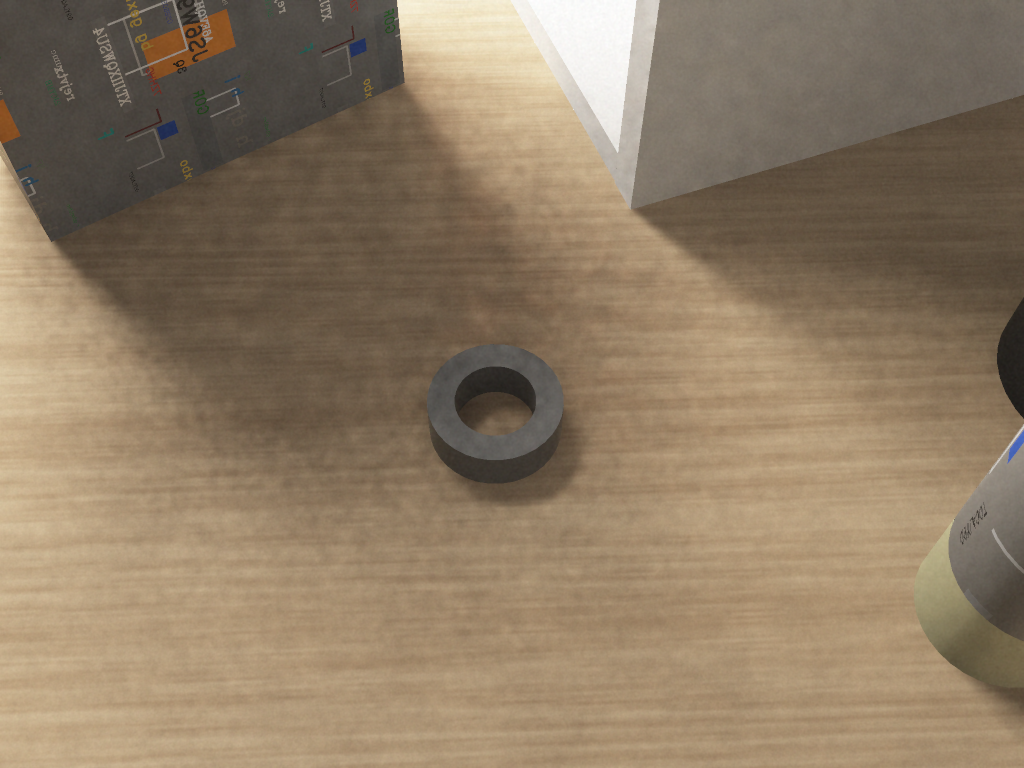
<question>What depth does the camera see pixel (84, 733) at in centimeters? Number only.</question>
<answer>39.9</answer>
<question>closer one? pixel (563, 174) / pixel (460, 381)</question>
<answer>pixel (460, 381)</answer>
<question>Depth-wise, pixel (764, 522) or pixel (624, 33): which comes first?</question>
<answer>pixel (764, 522)</answer>
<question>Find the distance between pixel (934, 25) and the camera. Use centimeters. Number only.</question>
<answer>50.4</answer>
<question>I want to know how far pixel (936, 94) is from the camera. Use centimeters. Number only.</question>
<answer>54.6</answer>
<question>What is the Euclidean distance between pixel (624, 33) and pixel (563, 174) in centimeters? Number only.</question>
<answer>8.5</answer>
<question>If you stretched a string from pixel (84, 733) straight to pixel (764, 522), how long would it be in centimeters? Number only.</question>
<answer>25.8</answer>
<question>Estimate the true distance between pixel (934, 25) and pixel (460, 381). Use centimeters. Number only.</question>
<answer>26.1</answer>
